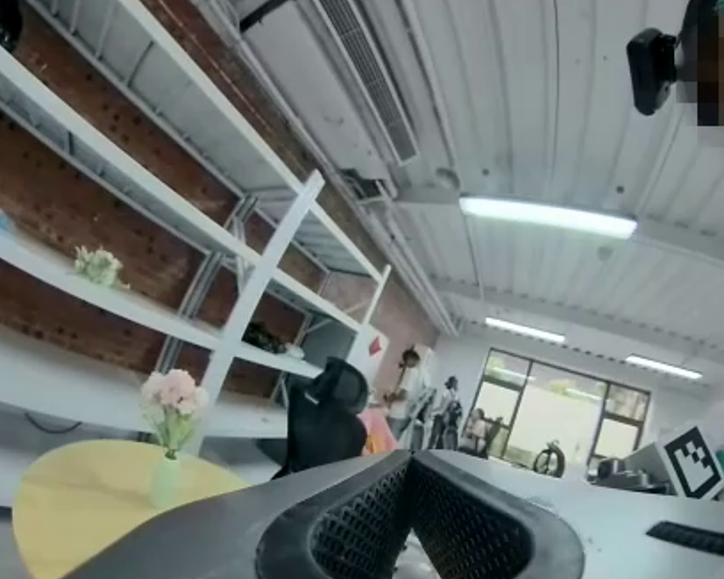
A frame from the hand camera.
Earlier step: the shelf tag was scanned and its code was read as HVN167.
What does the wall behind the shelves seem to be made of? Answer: Reddish-brown brick
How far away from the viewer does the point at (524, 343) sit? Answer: 471 cm
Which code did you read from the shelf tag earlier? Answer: The code read from the shelf tag was HVN167.
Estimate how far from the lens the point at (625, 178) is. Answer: 123 cm
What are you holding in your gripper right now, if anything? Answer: The gripper doesn't appear to be holding anything.
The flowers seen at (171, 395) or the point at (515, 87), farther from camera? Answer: the point at (515, 87)
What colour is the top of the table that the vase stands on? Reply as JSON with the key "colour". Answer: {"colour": "yellow"}
